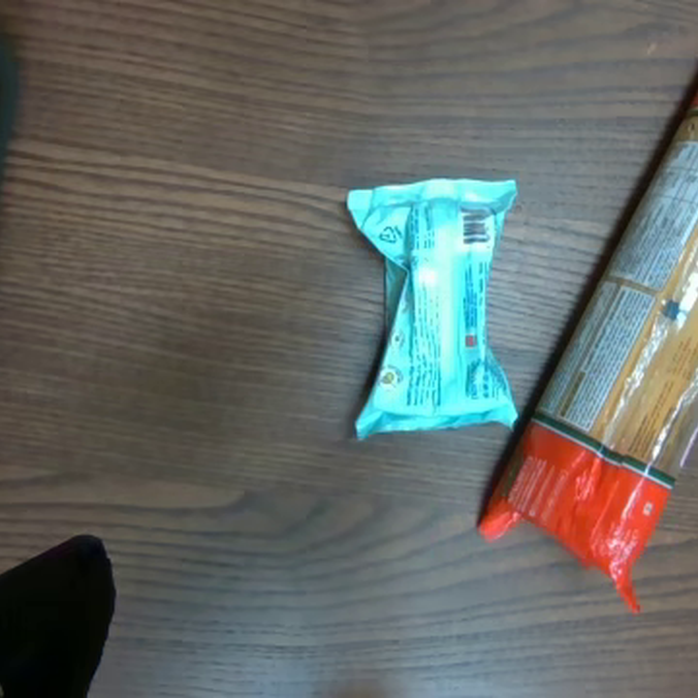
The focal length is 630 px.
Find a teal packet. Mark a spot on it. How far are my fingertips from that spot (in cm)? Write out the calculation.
Where the fingertips would meet: at (427, 573), depth: about 9.5 cm
Teal packet: at (433, 222), depth: about 30.3 cm
Forward = object depth - fingertip depth = 30.3 - 9.5 = 20.8 cm
Right of the fingertips: about 0.1 cm
Down from the fingertips: about -9.5 cm
Straight-line distance = sqrt(forward^2 + right^2 + down^2) = sqrt(20.8^2 + 0.1^2 + (-9.5)^2) = 22.9 cm
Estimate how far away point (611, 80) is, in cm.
34.5
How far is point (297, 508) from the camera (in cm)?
33.0
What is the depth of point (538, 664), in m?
0.347
